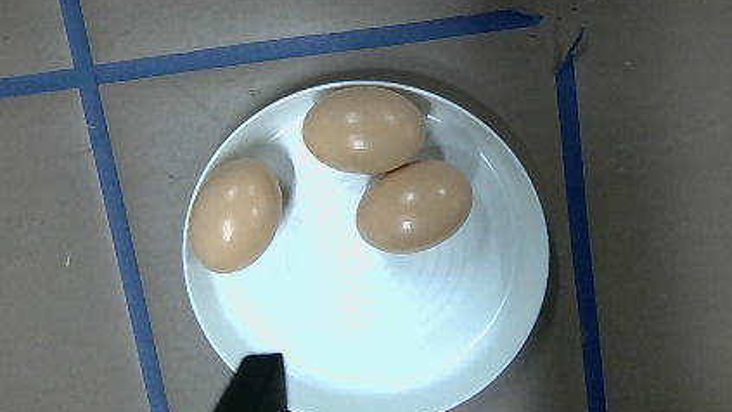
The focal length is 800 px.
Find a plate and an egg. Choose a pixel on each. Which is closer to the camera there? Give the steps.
Plate: at (391, 340), depth: about 43.2 cm
Egg: at (417, 205), depth: about 37.9 cm
Compare the depths: 37.9 < 43.2
Closer: egg
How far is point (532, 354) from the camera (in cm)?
43.8
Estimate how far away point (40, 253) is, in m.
0.424
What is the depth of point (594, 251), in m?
0.426
